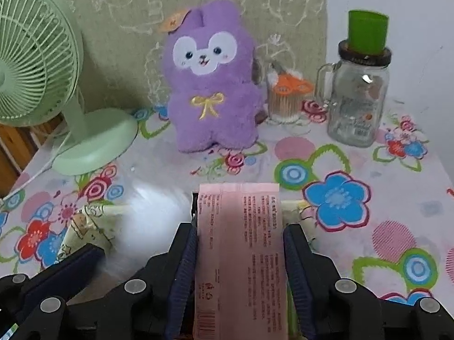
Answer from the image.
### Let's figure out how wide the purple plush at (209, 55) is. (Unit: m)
0.119 meters

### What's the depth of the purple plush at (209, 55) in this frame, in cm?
36.8 centimeters

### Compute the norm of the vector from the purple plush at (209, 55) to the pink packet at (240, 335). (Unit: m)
0.346 meters

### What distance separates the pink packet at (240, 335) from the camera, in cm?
9.8 centimeters

